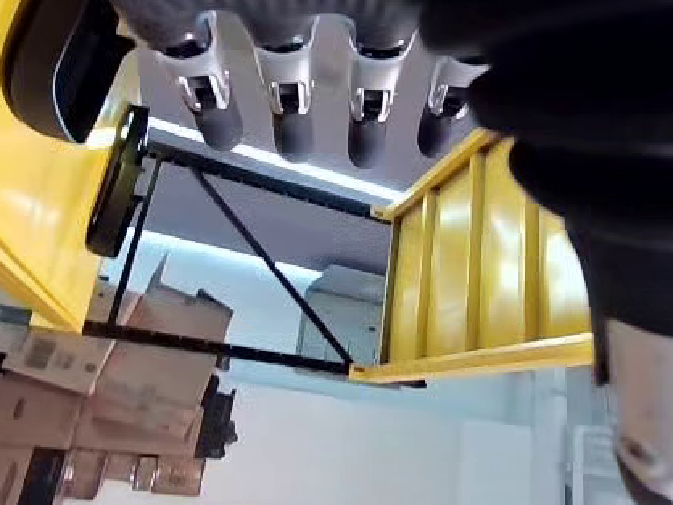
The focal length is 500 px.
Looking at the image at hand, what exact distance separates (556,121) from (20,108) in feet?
1.524

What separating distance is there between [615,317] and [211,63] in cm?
11.4

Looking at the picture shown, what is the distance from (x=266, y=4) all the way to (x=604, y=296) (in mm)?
78

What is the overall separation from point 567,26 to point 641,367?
2.22 inches

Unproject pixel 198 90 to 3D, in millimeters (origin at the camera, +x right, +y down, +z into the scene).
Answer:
(-42, -49, 155)

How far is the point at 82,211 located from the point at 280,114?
671 millimetres

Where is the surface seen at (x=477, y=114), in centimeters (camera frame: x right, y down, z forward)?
(2.3, -2.2, 8.1)

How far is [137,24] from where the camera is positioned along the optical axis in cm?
10.4

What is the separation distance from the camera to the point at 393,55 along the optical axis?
0.497 feet

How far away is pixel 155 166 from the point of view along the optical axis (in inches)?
46.83

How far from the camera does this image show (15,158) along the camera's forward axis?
1.487ft

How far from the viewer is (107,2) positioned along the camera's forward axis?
1.540ft

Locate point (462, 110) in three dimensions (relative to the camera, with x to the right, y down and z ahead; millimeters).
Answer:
(48, -55, 192)

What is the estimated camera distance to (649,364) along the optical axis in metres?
0.081

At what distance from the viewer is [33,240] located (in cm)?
55.5

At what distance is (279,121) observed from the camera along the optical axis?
19.2 cm

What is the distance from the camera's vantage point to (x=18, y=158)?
0.457 m

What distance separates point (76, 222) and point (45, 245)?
0.435 feet
